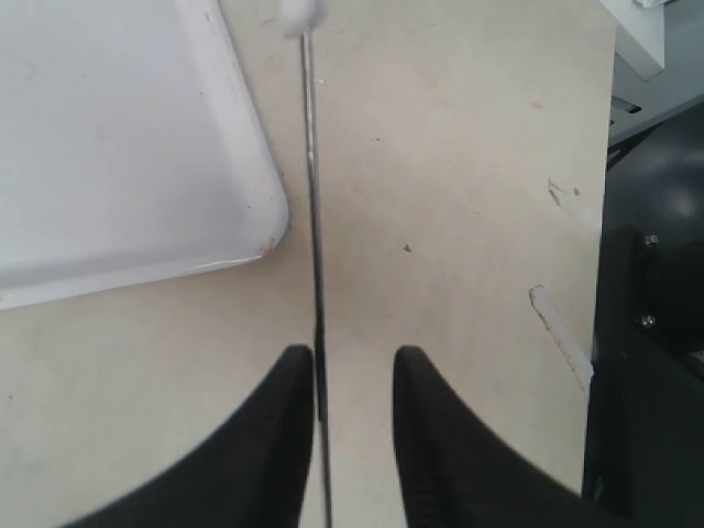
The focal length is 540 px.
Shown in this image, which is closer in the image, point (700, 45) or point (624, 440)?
point (624, 440)

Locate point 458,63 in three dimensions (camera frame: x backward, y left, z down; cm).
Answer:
(-41.0, -8.1, -13.3)

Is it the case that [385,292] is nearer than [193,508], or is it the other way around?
[193,508]

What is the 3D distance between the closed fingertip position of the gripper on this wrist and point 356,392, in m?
0.14

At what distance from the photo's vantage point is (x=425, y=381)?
3.88 inches

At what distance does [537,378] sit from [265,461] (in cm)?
28.0

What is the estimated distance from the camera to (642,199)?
2.33 meters

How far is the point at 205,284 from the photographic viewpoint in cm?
23.4

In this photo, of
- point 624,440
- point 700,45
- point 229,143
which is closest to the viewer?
point 229,143

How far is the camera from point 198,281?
9.17 inches

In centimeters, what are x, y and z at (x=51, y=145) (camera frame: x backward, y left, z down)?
(-22.2, 12.2, -3.8)

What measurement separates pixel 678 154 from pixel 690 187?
188mm

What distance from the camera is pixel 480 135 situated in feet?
1.27

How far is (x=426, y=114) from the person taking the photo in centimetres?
36.4

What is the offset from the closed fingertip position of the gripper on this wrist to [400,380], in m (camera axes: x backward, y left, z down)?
(0.014, -0.008, -0.004)

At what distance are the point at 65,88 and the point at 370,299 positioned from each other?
0.555 ft

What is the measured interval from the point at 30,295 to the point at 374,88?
23.2 centimetres

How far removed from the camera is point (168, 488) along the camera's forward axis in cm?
6.5

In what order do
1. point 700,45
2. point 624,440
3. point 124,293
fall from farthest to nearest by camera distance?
point 700,45 > point 624,440 > point 124,293

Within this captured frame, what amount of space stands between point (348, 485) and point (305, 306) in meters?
0.08

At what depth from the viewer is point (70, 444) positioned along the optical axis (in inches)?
7.34

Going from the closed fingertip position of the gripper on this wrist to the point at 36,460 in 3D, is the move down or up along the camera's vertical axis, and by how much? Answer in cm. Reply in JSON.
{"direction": "down", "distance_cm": 4.1}

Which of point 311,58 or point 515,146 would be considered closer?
point 311,58

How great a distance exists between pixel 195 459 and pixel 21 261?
162mm

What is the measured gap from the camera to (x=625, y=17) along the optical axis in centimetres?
62.8

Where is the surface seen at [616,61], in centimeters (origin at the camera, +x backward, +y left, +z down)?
(-64.4, -31.3, -21.0)

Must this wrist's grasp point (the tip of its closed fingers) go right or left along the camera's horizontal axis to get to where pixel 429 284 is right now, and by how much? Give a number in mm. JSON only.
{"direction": "right", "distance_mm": 43}
